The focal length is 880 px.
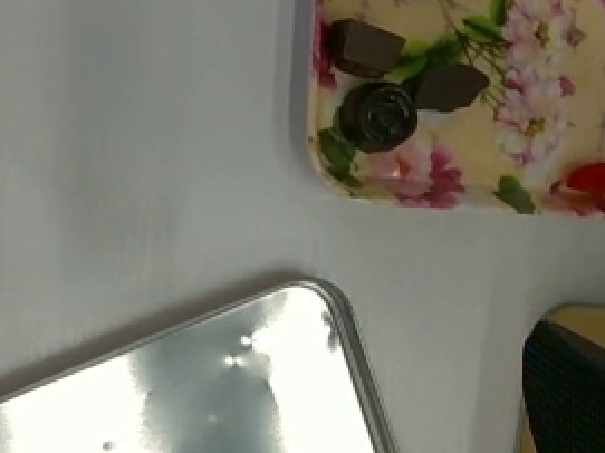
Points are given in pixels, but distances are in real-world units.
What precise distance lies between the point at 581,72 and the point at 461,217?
8.3cm

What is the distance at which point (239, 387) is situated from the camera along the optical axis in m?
0.33

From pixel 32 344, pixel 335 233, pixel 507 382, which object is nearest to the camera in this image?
pixel 32 344

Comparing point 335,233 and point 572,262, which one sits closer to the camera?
point 335,233

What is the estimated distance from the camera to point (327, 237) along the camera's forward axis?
343 millimetres

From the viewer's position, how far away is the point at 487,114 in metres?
0.36

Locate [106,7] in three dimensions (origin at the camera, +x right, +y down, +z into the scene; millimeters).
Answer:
(-69, -77, 306)

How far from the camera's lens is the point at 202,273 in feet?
1.07

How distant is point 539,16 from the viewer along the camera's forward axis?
0.37 meters

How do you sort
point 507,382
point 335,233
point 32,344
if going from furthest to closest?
point 507,382, point 335,233, point 32,344

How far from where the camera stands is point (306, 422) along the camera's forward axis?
34.3 centimetres

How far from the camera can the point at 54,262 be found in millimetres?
306

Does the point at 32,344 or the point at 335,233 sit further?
the point at 335,233

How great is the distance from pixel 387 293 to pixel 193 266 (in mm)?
81

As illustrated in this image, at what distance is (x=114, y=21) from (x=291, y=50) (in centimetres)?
6.7

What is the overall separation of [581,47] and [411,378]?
0.16 m

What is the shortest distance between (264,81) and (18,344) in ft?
0.43

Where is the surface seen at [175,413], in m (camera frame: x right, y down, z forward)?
(-0.047, 0.070, 0.324)

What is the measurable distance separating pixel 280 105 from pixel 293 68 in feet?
0.05

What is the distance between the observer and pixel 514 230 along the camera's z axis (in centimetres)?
37.4

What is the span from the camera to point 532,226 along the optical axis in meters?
0.38

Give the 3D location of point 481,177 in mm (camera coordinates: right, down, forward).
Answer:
(73, -20, 364)

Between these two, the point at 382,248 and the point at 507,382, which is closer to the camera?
the point at 382,248
